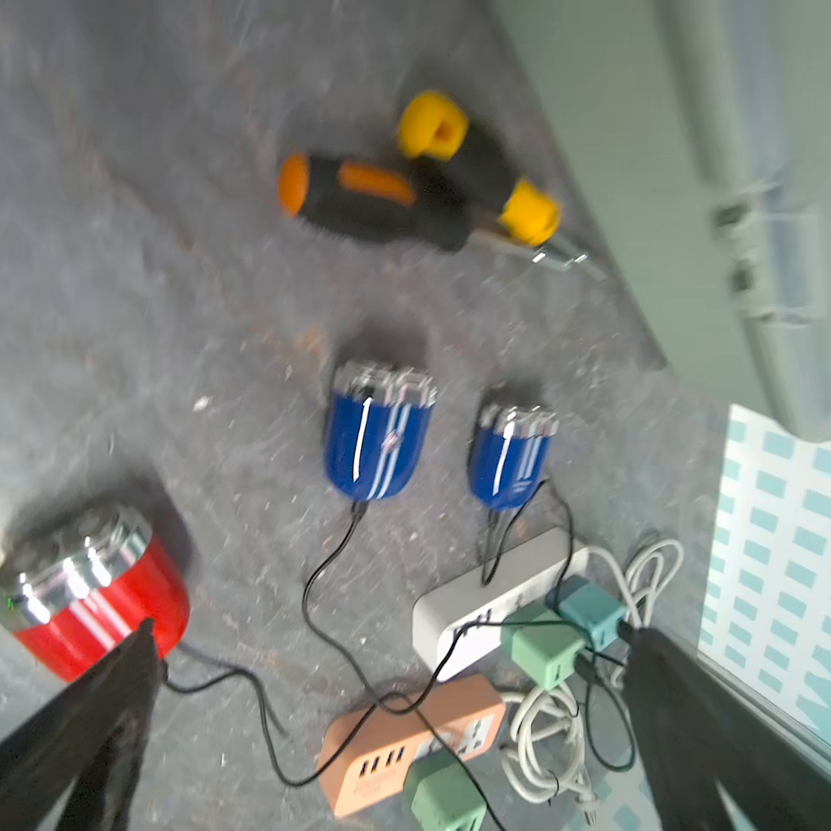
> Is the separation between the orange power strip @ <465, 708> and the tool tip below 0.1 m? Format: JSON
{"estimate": false}
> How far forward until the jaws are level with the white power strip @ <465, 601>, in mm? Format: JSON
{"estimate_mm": 176}
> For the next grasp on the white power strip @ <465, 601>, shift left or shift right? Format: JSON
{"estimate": "right"}
